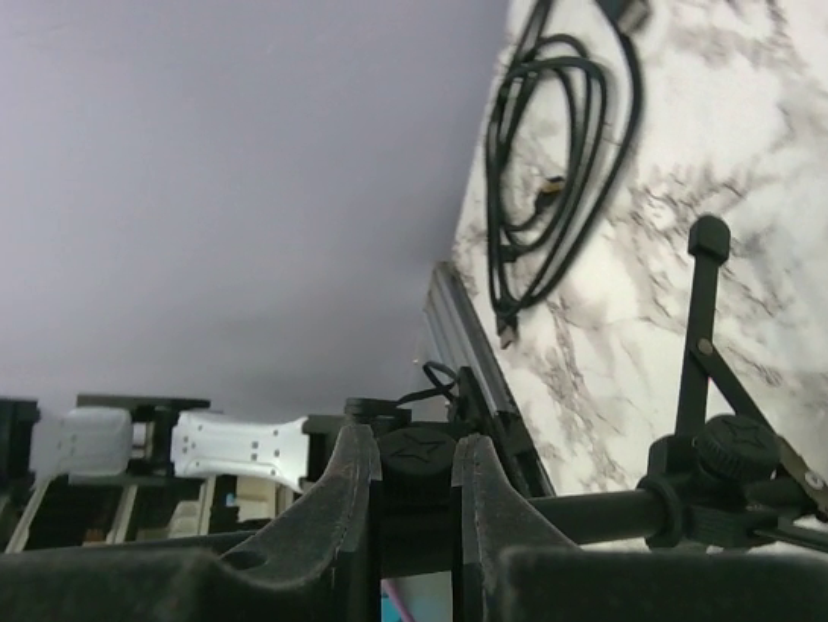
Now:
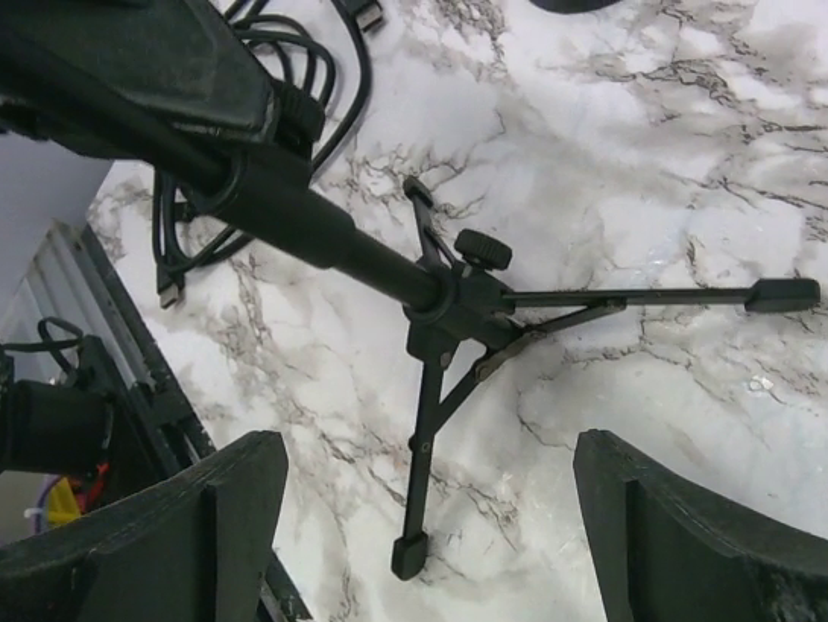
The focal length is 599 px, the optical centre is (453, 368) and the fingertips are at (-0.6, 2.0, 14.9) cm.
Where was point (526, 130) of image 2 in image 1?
[820, 128]
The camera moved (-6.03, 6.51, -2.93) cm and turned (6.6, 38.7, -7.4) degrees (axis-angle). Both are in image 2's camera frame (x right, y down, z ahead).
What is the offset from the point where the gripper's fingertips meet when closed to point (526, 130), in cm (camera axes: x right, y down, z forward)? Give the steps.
In image 1: (820, 128)
Lens distortion: small
Corrected for the turn = (820, 128) rotated by (-6.6, -38.7, 7.4) degrees = (392, 252)
Disparity in x = 392 - 526 = -134 px
Pixels from centre = 392 - 453 = -61 px
Depth = (focal length * move right - pixels from centre * move ahead) / disparity = (599 * (-6.03) - (-61) * (-2.93)) / (-134) = (-3611.97 - 178.73) / (-134) = -3790.7 / (-134) = 28.3 cm
Right of the camera = (x - centre x) * depth / focal length = (526 - 453) * 28.3 / 599 = 3.4 cm
Down from the camera = (y - centre y) * depth / focal length = (130 - 368) * 28.3 / 599 = -11.2 cm
Offset = (right, down, depth) - fingertips = (3.4, -11.2, 28.3) - (-0.6, 2.0, 14.9) = (4.0, -13.2, 13.4) cm
Between the fingers? no
